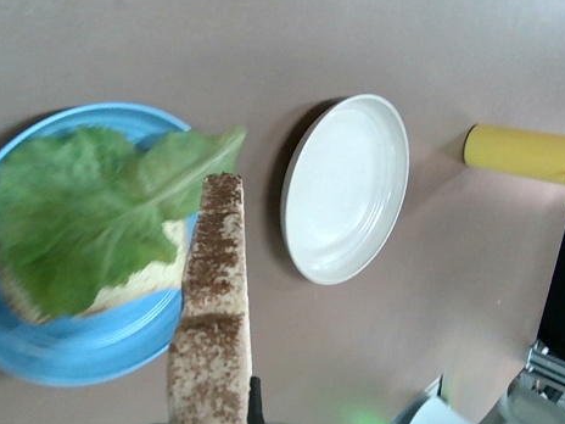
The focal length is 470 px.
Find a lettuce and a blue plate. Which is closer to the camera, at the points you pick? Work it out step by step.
Lettuce: at (77, 204), depth ≈ 29.8 cm
Blue plate: at (63, 352), depth ≈ 33.4 cm
Depths: 29.8 < 33.4
Closer: lettuce
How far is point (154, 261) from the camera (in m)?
0.343
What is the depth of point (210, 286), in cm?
13.5
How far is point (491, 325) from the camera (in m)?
1.025
